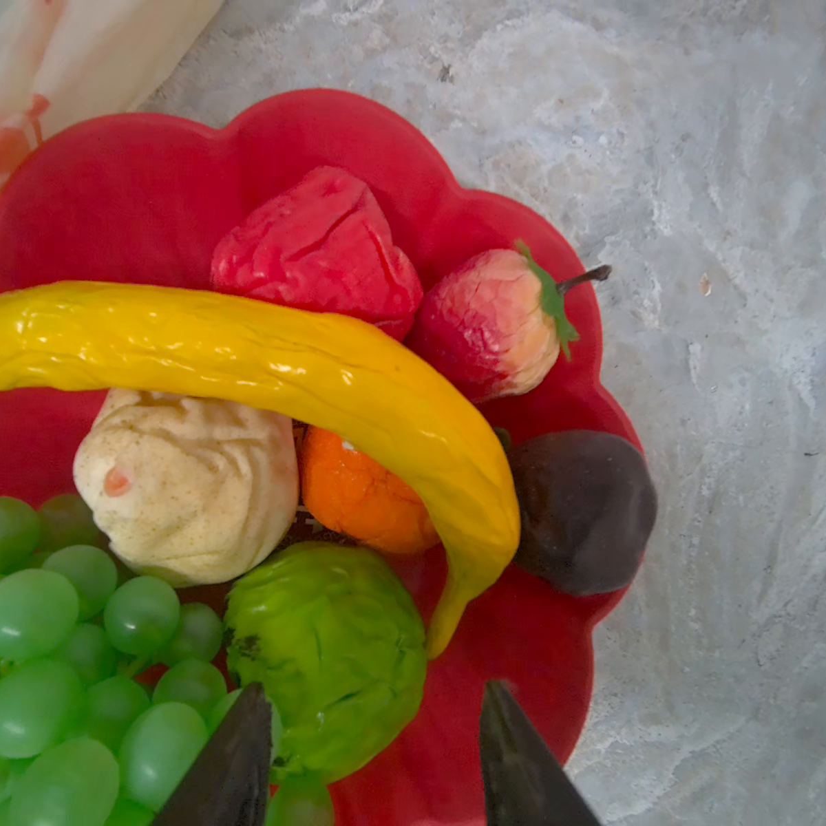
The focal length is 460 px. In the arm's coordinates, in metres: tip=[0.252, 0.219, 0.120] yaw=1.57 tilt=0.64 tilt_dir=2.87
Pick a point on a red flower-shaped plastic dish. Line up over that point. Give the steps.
Red flower-shaped plastic dish: pixel (135, 185)
Where the gripper would land: (351, 646)
Error right in the picture ≈ -0.074 m
Error up in the picture ≈ 0.138 m
Picture right, in the arm's axes = (cos(yaw), sin(yaw)) = (cos(1.57), sin(1.57)) = (0.001, 1.000)
Picture up, in the arm's axes = (-sin(yaw), cos(yaw)) = (-1.000, 0.001)
Move = error right × picture right + error up × picture up = -0.074 × (0.001, 1.000) + 0.138 × (-1.000, 0.001) = (-0.138, -0.074) m
Goal = tip + move = (0.252, 0.219) + (-0.138, -0.074) = (0.114, 0.145) m
Distance to move = √((-0.138)² + (-0.074)²) = 0.157 m
Lined up to begin with (within 0.02 m)? 0.157 ≥ 0.02, so no
